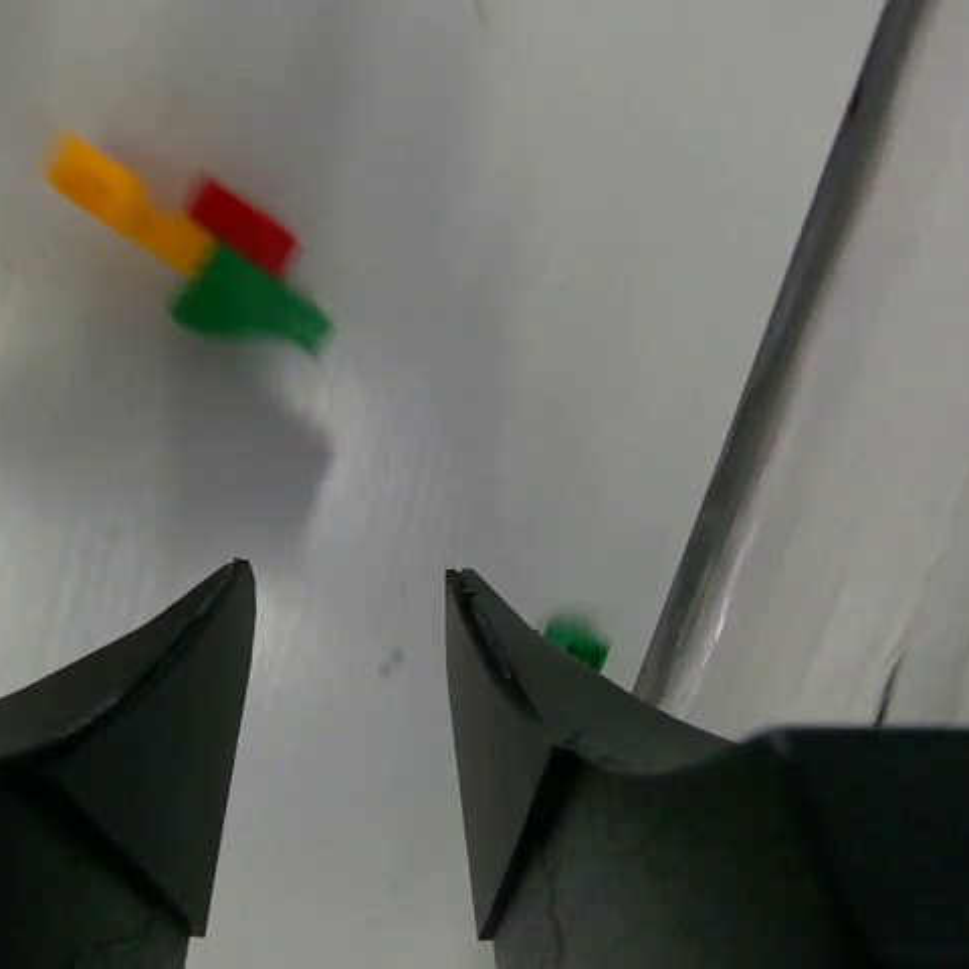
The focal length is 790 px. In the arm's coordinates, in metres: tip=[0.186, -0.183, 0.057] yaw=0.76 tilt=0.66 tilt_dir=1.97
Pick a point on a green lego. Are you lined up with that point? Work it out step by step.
Green lego: at (235, 301)
Spot straight below the gripper: (299, 501)
Error right in the image ≈ -0.015 m
Error up in the image ≈ 0.051 m
Image right, in the arm's axes = (cos(yaw), sin(yaw)) = (cos(0.76), sin(0.76)) = (0.725, 0.689)
Image up, in the arm's axes = (-sin(yaw), cos(yaw)) = (-0.689, 0.725)
Move = error right × image right + error up × image up = -0.015 × (0.725, 0.689) + 0.051 × (-0.689, 0.725) = (-0.046, 0.027) m
Goal = tip + move = (0.186, -0.183) + (-0.046, 0.027) = (0.140, -0.156) m
Distance to move = √((-0.046)² + 0.027²) = 0.053 m
Lined up (within 0.02 m)? 0.053 ≥ 0.02, so no
